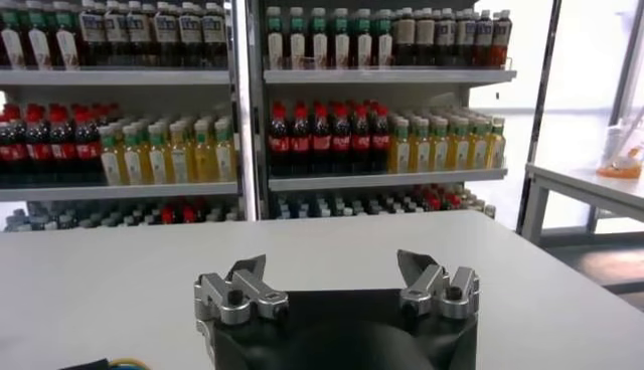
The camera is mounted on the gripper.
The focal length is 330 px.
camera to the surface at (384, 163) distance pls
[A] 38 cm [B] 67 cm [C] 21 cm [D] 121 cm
D
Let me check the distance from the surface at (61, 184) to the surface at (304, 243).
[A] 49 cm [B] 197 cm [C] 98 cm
C
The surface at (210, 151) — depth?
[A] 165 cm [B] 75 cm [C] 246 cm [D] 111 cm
D
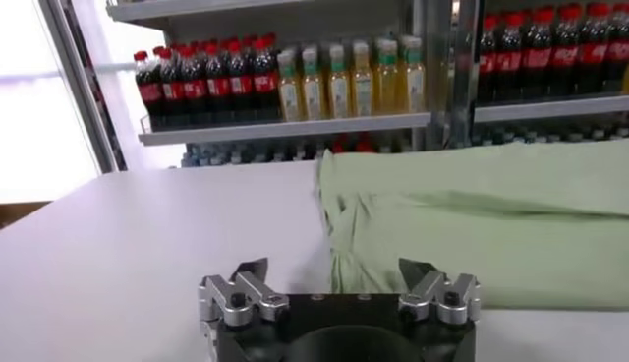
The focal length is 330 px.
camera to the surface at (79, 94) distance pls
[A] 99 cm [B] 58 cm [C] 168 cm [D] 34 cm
C
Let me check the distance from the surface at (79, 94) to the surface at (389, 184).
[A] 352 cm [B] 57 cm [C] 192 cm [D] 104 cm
C
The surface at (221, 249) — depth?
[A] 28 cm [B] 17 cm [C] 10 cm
A
